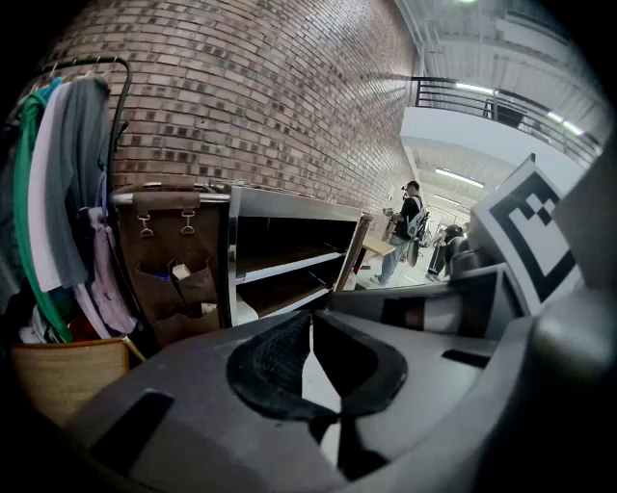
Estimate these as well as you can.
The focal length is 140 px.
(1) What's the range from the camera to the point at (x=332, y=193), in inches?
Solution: roughly 53.8 inches
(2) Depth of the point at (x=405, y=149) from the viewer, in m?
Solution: roughly 2.321 meters
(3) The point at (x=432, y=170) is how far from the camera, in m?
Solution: roughly 3.223 meters
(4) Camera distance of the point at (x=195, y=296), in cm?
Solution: roughly 35.3 centimeters
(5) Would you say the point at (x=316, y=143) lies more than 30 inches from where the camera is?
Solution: yes
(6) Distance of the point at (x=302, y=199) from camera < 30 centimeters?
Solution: no
